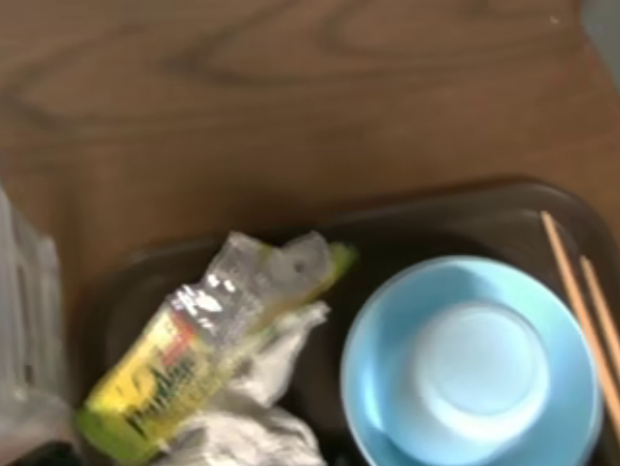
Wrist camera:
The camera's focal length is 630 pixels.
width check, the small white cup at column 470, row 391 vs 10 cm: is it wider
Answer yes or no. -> No.
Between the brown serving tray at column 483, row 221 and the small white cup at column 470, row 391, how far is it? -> 15 cm.
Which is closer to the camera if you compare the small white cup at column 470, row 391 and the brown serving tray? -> The small white cup.
